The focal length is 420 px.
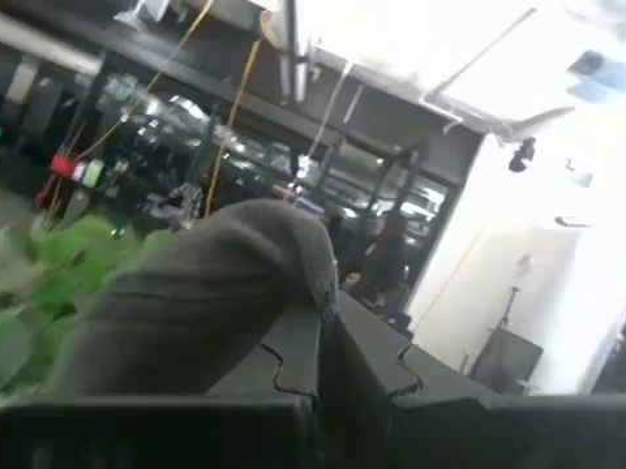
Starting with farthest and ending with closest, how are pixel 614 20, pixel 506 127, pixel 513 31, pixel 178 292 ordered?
pixel 506 127 → pixel 513 31 → pixel 614 20 → pixel 178 292

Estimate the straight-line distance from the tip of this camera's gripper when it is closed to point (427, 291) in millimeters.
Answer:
4784

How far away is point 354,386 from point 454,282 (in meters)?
4.86

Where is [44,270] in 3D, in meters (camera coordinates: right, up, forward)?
(-0.192, -0.026, 0.288)

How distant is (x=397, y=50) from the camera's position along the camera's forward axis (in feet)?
13.50

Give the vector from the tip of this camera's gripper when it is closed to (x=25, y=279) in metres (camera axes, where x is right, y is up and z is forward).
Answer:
(-0.208, -0.012, 0.176)

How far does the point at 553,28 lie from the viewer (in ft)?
9.53

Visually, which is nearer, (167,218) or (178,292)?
(178,292)

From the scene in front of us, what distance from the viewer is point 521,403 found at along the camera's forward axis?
1.45 inches

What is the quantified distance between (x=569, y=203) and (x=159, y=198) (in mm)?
4222

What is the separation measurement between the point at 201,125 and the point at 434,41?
7.955ft

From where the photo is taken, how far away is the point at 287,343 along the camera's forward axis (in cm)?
7.5

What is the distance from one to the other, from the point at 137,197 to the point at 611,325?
4.51 m

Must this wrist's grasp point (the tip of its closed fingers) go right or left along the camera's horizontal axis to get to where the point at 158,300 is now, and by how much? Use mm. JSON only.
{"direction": "left", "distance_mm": 41}

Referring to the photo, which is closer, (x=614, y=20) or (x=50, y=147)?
(x=614, y=20)

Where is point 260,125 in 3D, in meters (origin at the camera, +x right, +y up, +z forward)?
(-0.578, 1.173, 4.544)

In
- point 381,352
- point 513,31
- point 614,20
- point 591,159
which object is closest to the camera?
point 381,352

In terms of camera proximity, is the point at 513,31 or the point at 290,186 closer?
the point at 513,31

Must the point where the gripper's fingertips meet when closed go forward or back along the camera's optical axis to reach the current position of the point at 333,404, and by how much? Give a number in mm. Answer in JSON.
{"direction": "back", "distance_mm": 22}

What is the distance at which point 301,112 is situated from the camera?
15.096ft

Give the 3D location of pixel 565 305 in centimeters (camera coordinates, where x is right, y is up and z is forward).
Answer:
(228.2, -64.7, 395.5)

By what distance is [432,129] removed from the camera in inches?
192.18

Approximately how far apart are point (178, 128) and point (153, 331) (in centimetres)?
471.8

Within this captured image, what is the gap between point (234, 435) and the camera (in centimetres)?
3.6

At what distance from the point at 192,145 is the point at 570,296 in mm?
3965

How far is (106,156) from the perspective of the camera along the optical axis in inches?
171.90

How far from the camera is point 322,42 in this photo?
4.42 meters
